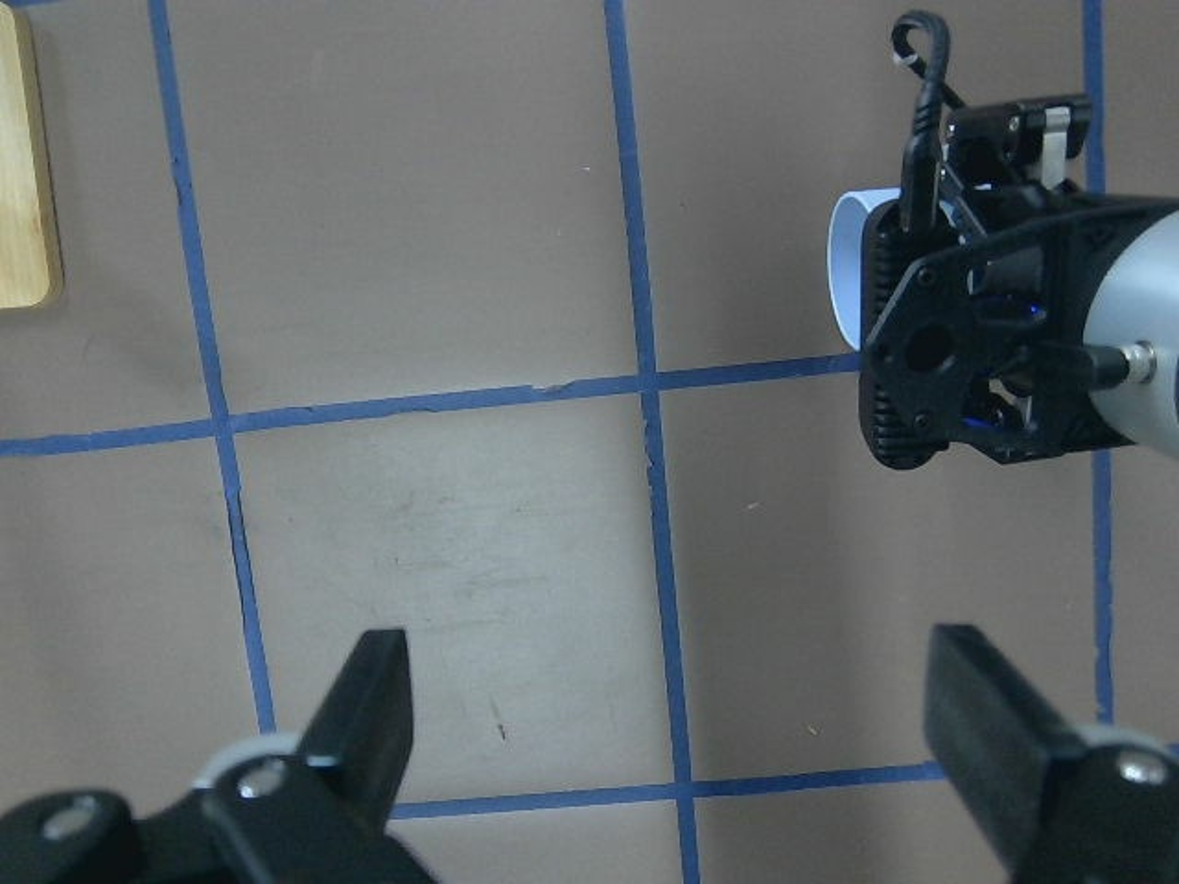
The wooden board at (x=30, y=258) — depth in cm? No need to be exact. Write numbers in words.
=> forty-six centimetres
